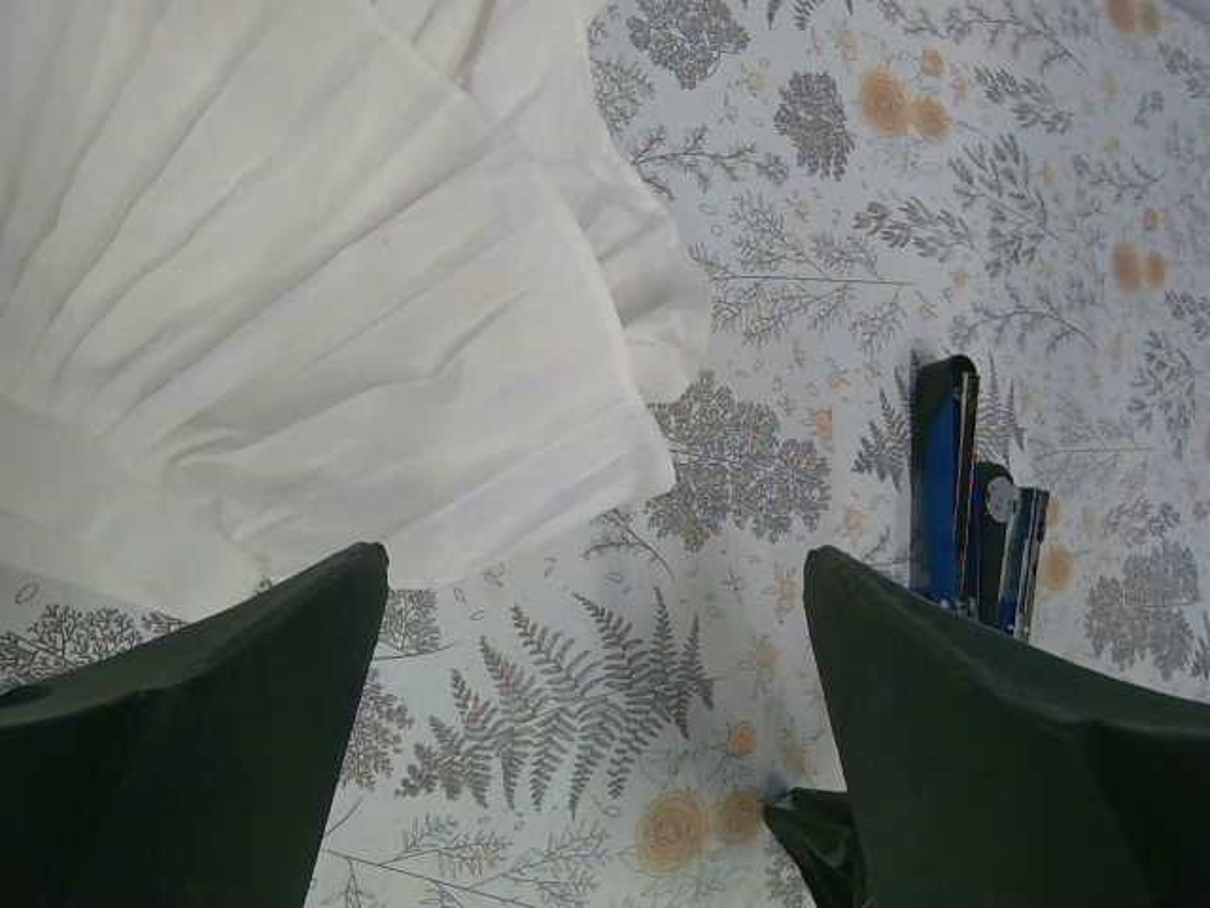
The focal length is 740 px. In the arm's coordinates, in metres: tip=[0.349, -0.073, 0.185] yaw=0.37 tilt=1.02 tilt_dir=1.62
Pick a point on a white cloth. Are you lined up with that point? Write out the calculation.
White cloth: at (549, 454)
Going straight down, the gripper lands at: (423, 537)
Offset right in the picture ~ 0.054 m
Offset up in the picture ~ 0.033 m
Picture right, in the arm's axes = (cos(yaw), sin(yaw)) = (cos(0.37), sin(0.37)) = (0.932, 0.362)
Picture up, in the arm's axes = (-sin(yaw), cos(yaw)) = (-0.362, 0.932)
Move = offset right * picture right + offset up * picture up = 0.054 * (0.932, 0.362) + 0.033 * (-0.362, 0.932) = (0.038, 0.050) m
Target = tip + move = (0.349, -0.073) + (0.038, 0.050) = (0.387, -0.023) m
Distance to move = sqrt(0.038**2 + 0.050**2) = 0.063 m
Lined up (within 0.02 m)? 0.063 >= 0.02, so no
